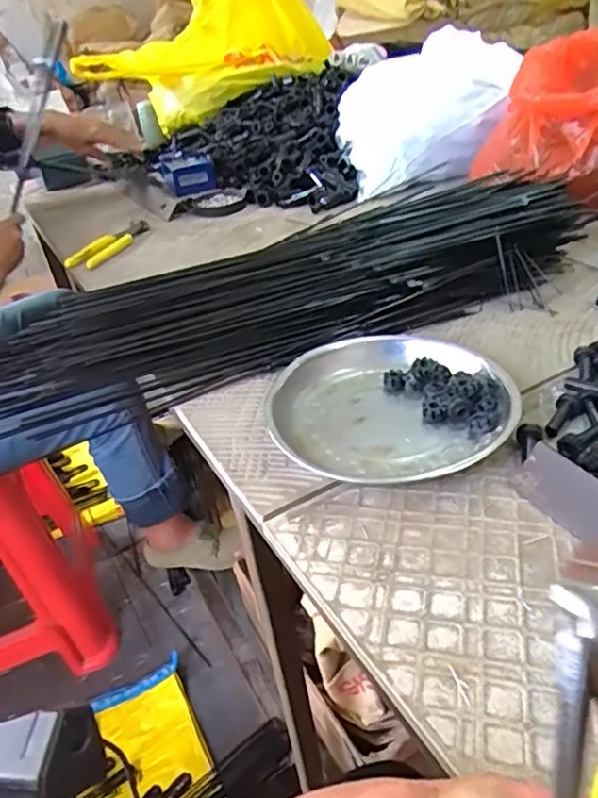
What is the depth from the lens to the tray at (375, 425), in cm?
48.9
